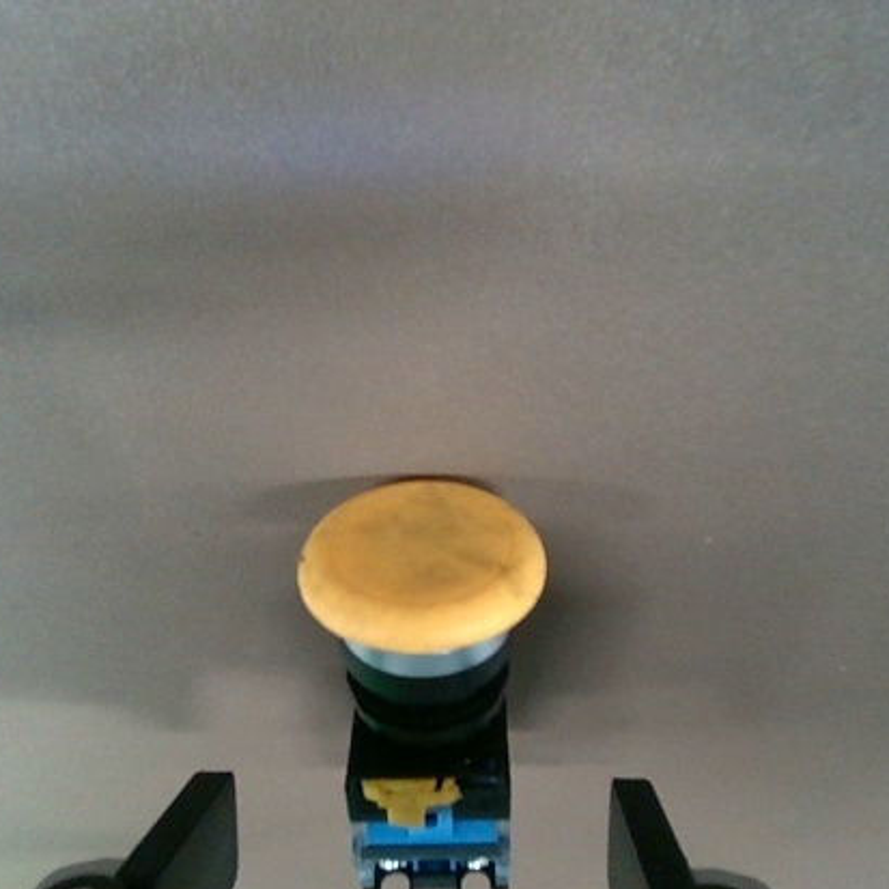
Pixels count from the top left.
Q1. Distance from the end of the fingers to the button at (422,644), please. [centimeters]
A1. Distance from the fingertips to the button at (422,644): 6.5 cm.

